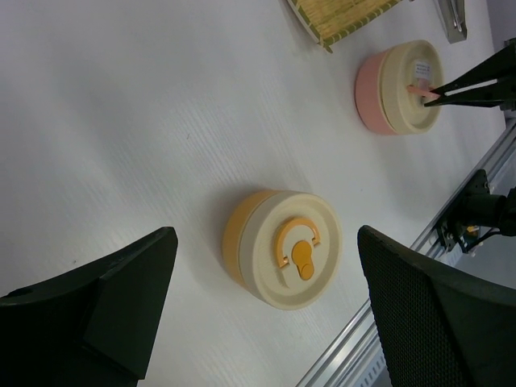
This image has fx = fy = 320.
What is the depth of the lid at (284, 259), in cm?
30.3
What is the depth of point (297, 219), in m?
0.299
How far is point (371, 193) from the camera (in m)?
0.459
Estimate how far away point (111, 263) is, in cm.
9.8
